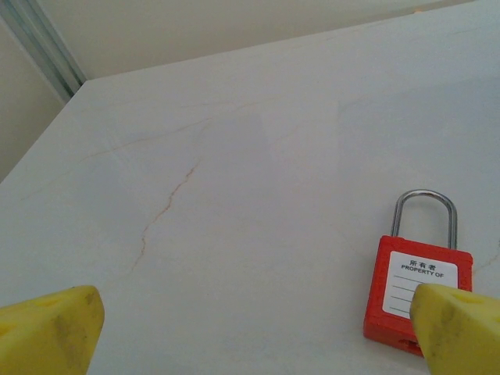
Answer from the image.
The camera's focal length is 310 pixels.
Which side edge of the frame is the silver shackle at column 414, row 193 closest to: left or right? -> right
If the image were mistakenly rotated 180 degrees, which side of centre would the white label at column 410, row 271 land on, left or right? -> left
